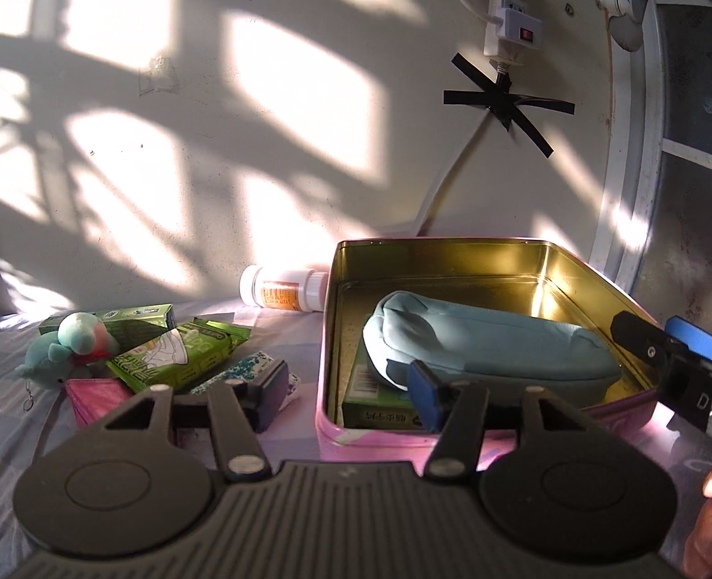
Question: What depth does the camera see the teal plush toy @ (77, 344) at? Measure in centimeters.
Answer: 22.6 cm

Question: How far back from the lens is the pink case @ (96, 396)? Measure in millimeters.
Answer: 195 mm

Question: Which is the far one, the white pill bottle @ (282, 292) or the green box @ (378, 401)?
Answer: the white pill bottle

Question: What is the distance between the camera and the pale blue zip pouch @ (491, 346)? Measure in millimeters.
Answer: 247 mm

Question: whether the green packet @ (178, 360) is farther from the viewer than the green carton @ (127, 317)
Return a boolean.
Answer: false

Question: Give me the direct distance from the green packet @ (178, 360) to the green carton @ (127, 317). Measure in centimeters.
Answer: 11.0 cm

